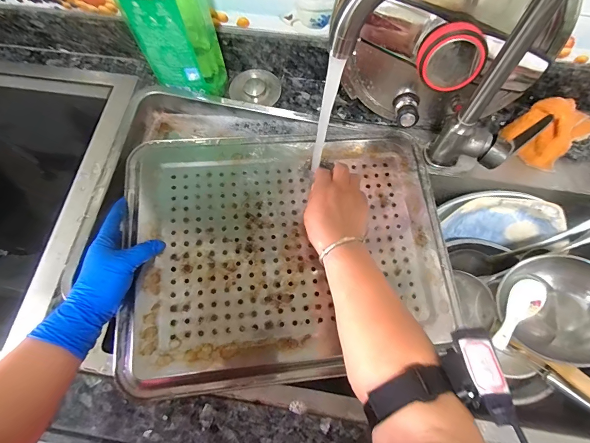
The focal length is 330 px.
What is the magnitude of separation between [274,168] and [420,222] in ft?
0.722

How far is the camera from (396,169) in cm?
48.2

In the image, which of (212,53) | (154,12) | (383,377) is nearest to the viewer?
(383,377)

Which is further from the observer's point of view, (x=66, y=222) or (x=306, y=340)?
(x=66, y=222)

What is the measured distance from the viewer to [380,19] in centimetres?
39.4

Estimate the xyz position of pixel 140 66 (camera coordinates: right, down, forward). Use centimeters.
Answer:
(-27.0, -27.1, 57.3)

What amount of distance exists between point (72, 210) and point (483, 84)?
577mm

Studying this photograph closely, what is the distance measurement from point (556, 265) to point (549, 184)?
0.121 metres

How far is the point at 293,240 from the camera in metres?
0.435

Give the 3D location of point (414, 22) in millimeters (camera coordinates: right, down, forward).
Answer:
(142, -235, 388)

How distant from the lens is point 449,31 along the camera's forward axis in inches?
14.36

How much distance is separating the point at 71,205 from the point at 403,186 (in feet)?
1.635

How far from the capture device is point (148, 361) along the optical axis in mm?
370

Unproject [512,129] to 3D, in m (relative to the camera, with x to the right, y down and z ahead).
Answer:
(0.328, -0.138, 0.492)

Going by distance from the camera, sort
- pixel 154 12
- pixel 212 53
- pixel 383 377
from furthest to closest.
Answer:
pixel 212 53
pixel 154 12
pixel 383 377

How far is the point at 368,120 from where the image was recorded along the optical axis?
0.537 metres

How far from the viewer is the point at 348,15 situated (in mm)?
245

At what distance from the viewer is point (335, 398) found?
40.3 centimetres

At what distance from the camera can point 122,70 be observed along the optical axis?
0.578 meters

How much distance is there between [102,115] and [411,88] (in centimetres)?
49.2

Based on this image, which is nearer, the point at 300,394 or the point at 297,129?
the point at 300,394

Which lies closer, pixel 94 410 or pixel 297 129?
pixel 94 410

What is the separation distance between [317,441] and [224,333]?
169 mm
